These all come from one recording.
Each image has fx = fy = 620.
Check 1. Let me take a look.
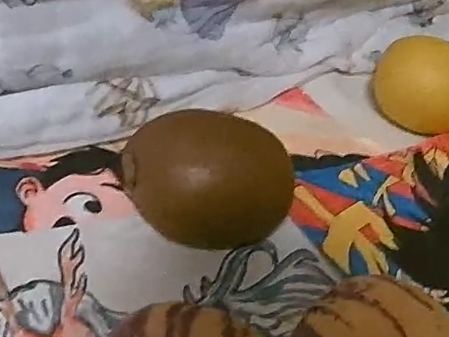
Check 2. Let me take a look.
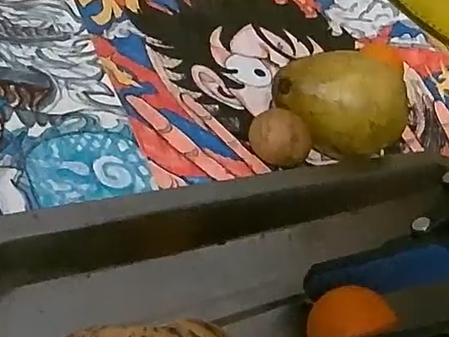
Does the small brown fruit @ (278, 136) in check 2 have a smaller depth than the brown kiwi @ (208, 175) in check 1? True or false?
false
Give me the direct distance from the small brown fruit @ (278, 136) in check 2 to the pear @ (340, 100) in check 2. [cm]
3.6 centimeters
